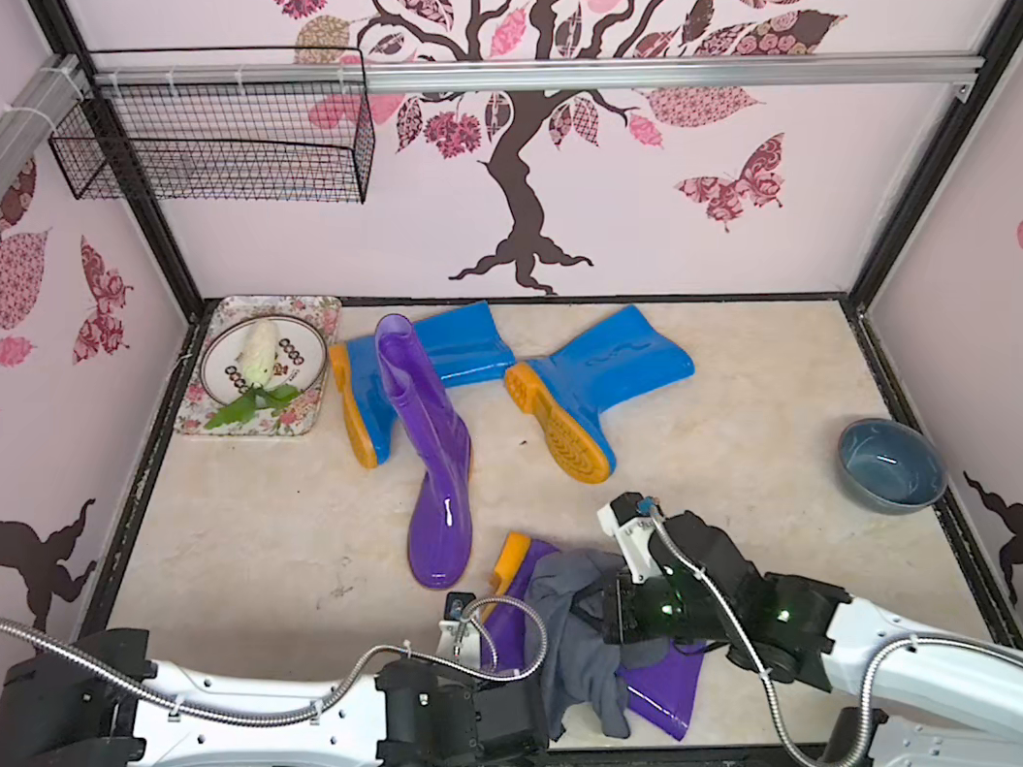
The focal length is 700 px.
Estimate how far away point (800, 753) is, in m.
0.54
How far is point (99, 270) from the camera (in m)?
0.99
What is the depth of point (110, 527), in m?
1.01
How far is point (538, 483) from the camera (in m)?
1.00
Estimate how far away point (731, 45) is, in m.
0.94
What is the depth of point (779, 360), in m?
1.16
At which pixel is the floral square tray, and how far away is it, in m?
(259, 367), 1.083 m
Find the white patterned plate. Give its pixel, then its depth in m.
(302, 356), 1.139 m
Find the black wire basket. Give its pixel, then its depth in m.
(232, 115), 0.948 m
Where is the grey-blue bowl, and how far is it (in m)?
(885, 466), 1.005 m
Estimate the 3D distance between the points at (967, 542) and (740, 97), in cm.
71.1
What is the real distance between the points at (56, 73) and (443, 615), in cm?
79.1
